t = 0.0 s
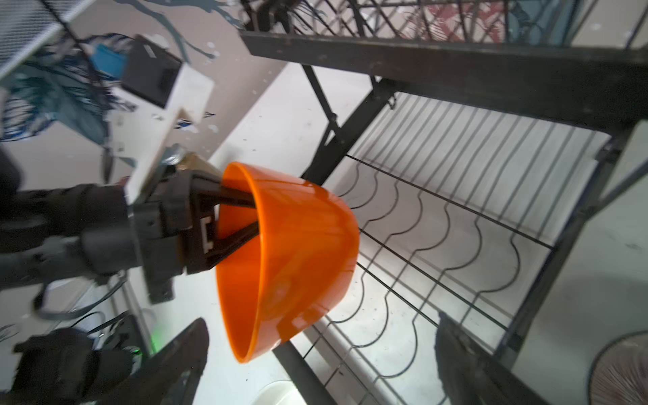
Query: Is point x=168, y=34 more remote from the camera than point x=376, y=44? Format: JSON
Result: {"result": true}
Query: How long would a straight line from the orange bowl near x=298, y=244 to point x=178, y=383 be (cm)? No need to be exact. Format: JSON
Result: {"result_cm": 7}
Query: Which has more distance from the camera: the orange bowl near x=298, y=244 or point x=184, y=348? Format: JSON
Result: {"result": "orange bowl near x=298, y=244"}
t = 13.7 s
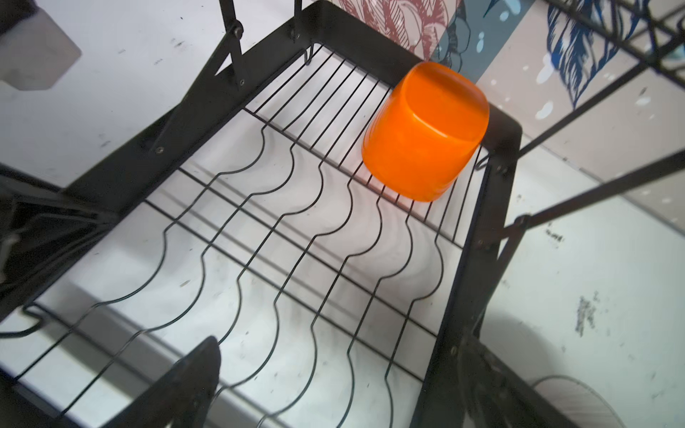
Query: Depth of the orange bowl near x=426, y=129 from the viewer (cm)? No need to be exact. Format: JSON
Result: {"result_cm": 20}
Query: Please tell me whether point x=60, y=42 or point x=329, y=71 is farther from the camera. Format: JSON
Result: {"result": "point x=329, y=71"}
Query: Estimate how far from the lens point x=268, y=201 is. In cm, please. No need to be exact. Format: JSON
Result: {"result_cm": 24}
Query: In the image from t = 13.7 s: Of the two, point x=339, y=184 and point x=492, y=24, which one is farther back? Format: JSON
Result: {"result": "point x=492, y=24"}
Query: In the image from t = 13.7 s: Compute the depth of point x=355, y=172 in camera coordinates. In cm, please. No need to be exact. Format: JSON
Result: {"result_cm": 27}
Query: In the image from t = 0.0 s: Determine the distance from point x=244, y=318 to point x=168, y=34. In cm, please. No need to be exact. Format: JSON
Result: {"result_cm": 62}
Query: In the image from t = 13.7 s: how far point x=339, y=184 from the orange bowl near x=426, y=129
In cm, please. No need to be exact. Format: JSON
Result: {"result_cm": 10}
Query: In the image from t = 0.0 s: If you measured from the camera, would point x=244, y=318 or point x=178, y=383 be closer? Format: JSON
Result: {"result": "point x=178, y=383"}
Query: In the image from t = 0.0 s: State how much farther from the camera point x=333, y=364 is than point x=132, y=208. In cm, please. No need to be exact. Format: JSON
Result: {"result_cm": 13}
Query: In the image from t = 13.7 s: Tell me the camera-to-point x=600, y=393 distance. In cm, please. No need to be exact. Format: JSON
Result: {"result_cm": 25}
